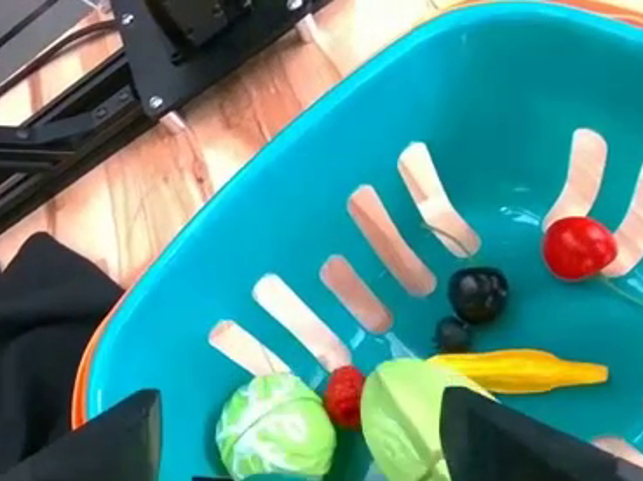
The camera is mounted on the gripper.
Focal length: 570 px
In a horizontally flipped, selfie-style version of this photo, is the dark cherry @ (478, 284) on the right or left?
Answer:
Left
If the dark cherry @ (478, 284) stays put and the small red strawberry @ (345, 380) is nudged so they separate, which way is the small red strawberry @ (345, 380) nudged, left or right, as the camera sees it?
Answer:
Left
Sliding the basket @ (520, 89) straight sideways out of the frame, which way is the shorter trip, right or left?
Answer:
Right
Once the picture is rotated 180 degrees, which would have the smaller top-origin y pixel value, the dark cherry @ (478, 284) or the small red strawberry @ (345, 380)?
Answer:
The small red strawberry
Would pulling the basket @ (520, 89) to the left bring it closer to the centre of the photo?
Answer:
Yes
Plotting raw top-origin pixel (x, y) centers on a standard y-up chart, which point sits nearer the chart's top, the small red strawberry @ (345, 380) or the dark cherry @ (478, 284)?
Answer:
The small red strawberry
